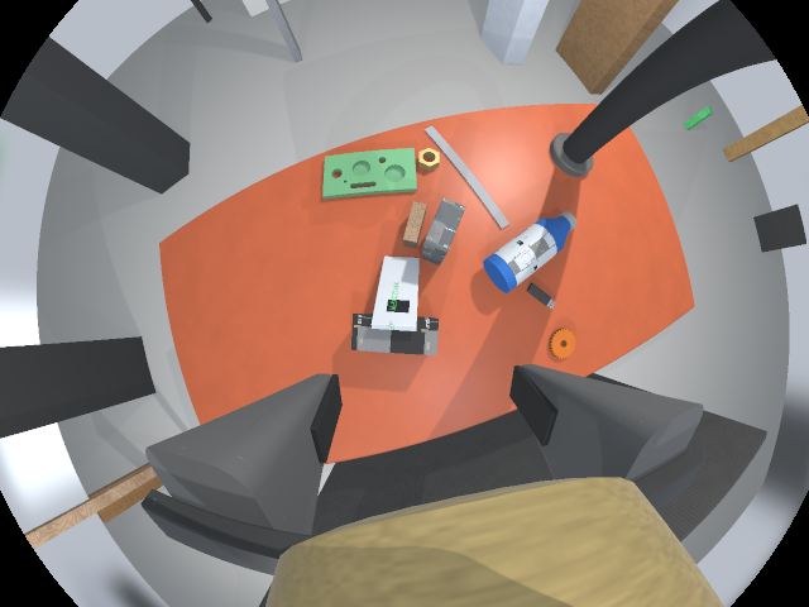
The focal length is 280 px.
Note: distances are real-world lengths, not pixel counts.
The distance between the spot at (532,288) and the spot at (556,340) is 92 mm.
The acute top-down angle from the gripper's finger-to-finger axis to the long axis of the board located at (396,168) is 1°.
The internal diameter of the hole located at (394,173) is 32 mm.
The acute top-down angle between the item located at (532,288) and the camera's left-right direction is 34°.
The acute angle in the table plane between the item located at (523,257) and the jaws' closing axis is 34°.
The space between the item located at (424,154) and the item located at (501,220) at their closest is 13 mm.
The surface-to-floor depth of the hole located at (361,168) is 8 mm.
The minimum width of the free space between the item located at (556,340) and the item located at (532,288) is 35 mm.
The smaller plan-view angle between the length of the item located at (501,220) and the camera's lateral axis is 57°.
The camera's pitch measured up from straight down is 2°.
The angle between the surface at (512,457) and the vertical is 0°.
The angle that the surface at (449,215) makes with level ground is 0°.
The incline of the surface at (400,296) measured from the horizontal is 43°.
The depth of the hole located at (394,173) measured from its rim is 9 mm.
